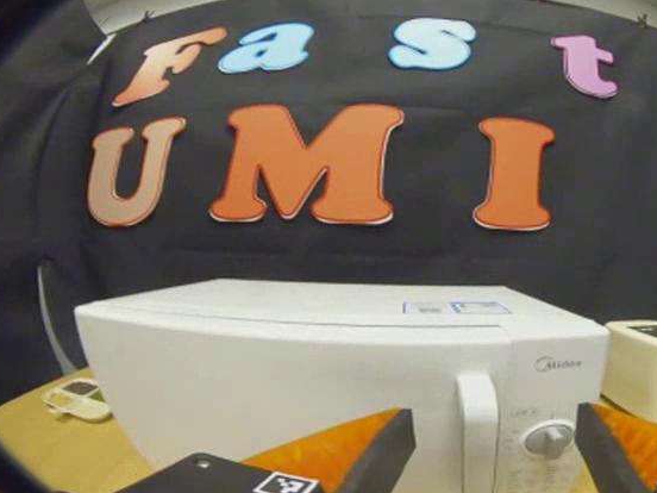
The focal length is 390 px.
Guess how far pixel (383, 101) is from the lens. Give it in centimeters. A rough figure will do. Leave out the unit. 78
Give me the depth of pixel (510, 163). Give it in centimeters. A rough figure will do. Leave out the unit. 70
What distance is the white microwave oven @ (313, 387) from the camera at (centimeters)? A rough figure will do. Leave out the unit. 23
